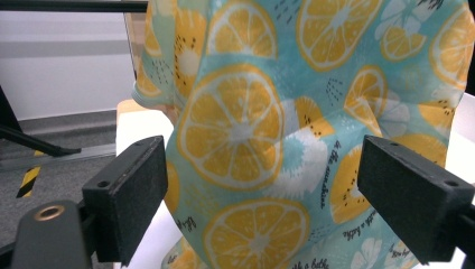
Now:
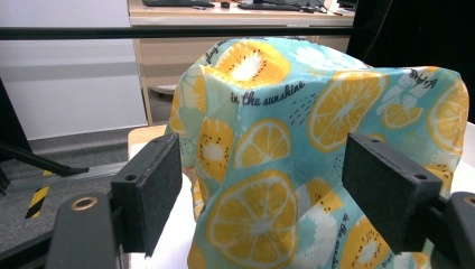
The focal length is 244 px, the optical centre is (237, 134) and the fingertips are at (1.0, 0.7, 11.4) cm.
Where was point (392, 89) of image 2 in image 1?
[394, 1]
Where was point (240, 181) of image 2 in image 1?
[214, 70]
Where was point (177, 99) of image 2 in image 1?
[150, 6]
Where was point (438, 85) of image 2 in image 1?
[444, 7]
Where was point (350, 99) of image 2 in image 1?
[345, 2]
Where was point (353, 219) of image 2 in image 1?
[346, 147]
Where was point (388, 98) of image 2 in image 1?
[388, 15]
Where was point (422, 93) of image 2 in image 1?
[427, 16]
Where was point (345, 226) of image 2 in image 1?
[337, 154]
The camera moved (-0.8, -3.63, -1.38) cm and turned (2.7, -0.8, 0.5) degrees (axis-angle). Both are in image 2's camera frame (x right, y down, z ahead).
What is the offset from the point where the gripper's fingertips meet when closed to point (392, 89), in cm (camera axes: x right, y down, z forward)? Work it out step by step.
Same point in image 1: (394, 1)
Lens distortion: small
With the camera's turn undone = (394, 1) rotated by (-2.7, 0.8, -0.5) degrees = (394, 13)
Parallax in y = 13 - 89 = -76 px
Pixels from centre = 13 - 134 = -121 px
Depth = (focal length * move down - pixels from centre * move ahead) / parallax = (244 * (-3.63) - (-121) * (-1.38)) / (-76) = (-885.72 - 166.98) / (-76) = -1052.7 / (-76) = 13.9 cm
Right of the camera = (x - centre x) * depth / focal length = (392 - 237) * 13.9 / 244 = 8.8 cm
Down from the camera = (y - centre y) * depth / focal length = (89 - 134) * 13.9 / 244 = -2.6 cm
Offset = (right, down, depth) - fingertips = (8.8, -2.6, 13.9) - (1.0, 0.7, 11.4) = (7.8, -3.3, 2.5) cm
Would the fingertips close on that exact spot? no
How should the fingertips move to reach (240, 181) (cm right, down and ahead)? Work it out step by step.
Same point in image 1: (214, 70)
Lens distortion: small
With the camera's turn undone = (214, 70) rotated by (-2.7, 0.8, -0.5) degrees = (217, 82)
Parallax in y = 82 - 181 = -99 px
Pixels from centre = 82 - 134 = -52 px
Depth = (focal length * move down - pixels from centre * move ahead) / parallax = (244 * (-3.63) - (-52) * (-1.38)) / (-99) = (-885.72 - 71.76) / (-99) = -957.48 / (-99) = 9.7 cm
Right of the camera = (x - centre x) * depth / focal length = (240 - 237) * 9.7 / 244 = 0.1 cm
Down from the camera = (y - centre y) * depth / focal length = (181 - 134) * 9.7 / 244 = 1.9 cm
Offset = (right, down, depth) - fingertips = (0.1, 1.9, 9.7) - (1.0, 0.7, 11.4) = (-0.9, 1.2, -1.7) cm
Would the fingertips close on that exact spot? yes
